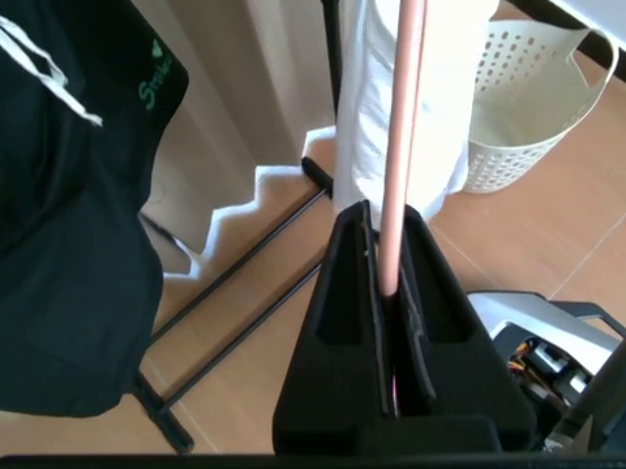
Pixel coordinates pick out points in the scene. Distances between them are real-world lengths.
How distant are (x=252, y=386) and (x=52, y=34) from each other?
0.952 meters

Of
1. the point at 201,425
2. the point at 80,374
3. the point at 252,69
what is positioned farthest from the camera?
the point at 201,425

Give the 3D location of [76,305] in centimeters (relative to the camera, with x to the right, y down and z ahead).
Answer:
(-25.8, 7.8, 48.2)

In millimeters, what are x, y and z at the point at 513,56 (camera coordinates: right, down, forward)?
(576, -514, 1177)

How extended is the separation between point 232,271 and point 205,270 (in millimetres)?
87

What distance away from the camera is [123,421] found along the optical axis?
3.822 ft

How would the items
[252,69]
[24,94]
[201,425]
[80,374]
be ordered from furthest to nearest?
[201,425]
[252,69]
[80,374]
[24,94]

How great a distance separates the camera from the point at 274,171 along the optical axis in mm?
1369

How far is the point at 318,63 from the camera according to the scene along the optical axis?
1.045m

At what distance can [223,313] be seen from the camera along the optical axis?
4.060 feet

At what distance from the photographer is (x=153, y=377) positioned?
120.0cm

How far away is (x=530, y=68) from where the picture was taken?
1176mm

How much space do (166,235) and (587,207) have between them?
1.234 m

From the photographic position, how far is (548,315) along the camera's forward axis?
909 mm

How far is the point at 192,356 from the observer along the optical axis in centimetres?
120.7

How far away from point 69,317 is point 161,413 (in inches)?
31.05

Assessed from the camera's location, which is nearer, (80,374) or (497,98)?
(80,374)

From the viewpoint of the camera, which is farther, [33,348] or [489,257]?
[489,257]

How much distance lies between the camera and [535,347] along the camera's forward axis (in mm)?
934

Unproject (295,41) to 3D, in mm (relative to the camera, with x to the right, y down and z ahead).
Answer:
(-39, -441, 969)

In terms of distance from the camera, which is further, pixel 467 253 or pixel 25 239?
pixel 467 253

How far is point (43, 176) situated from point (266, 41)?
558 millimetres

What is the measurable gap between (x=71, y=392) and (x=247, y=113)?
72.2 centimetres
